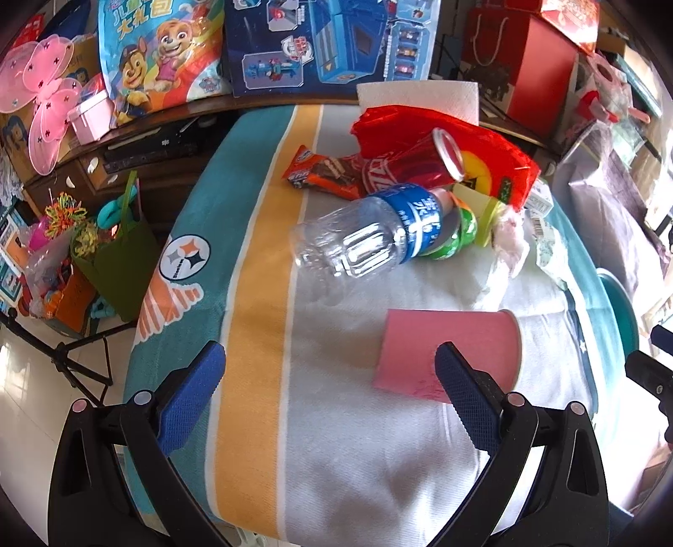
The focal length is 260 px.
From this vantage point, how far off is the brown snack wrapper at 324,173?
0.265 m.
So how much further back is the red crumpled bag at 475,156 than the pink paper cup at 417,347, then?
0.064 m.
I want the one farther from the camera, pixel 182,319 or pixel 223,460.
Pixel 182,319.
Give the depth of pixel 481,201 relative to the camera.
0.229 m.
